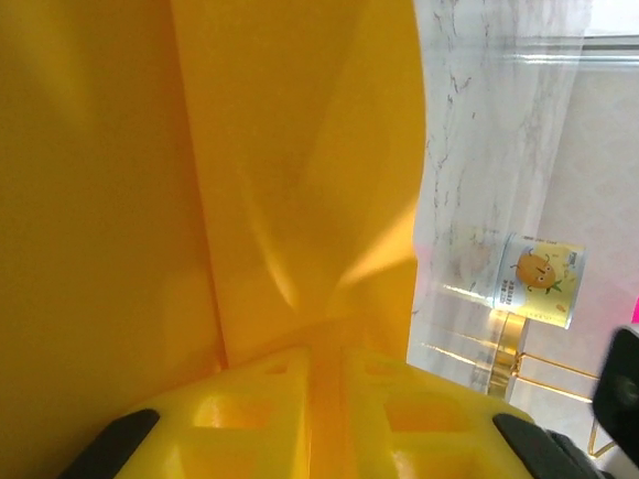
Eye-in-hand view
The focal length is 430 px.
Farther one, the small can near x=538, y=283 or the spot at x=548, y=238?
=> The spot at x=548, y=238
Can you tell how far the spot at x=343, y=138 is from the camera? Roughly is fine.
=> Approx. 86 mm
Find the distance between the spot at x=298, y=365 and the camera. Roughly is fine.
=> Approx. 80 mm
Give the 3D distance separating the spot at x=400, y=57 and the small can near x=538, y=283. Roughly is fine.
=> Approx. 323 mm
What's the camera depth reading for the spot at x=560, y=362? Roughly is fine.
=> Approx. 660 mm
